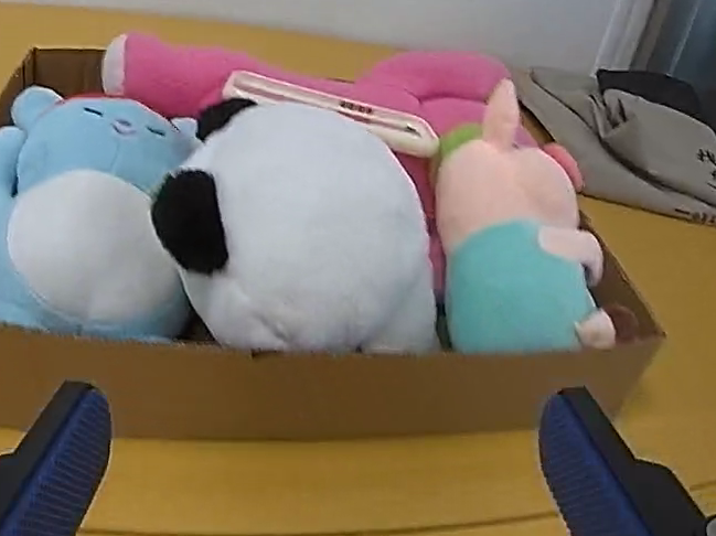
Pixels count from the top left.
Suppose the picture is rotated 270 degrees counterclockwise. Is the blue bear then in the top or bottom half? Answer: top
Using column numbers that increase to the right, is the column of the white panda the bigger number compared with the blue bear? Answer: yes
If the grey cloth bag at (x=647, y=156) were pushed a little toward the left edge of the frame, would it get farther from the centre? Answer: no
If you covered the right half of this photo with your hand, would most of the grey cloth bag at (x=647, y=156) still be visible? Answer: no
